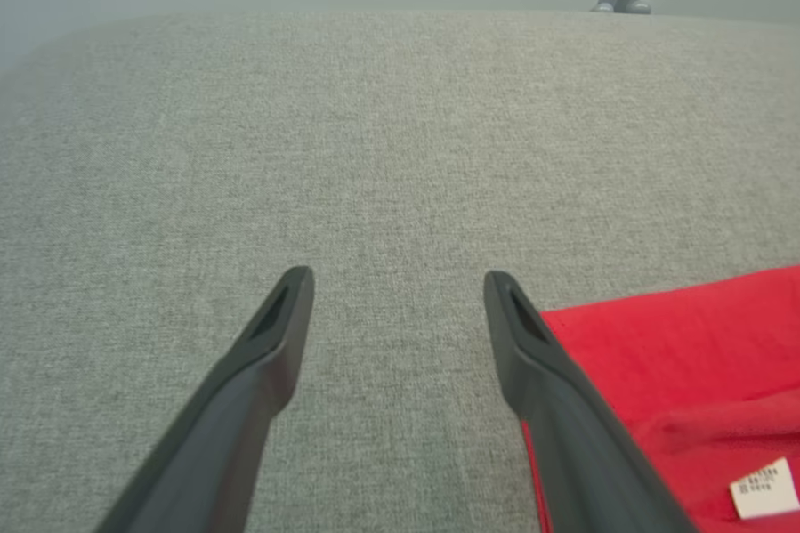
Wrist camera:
### If the camera pans steadily, which direction, right or left, makes the white care label at (763, 491) drop out of view soonest?
Left

### Looking at this photo's reflection in a mirror, which side of the picture is the garment at (766, 367) on, right or left?
Left

### Where should a robot be, left or right of the white care label at (763, 491), to push it away from the side edge of the picture it's nearest?
Right

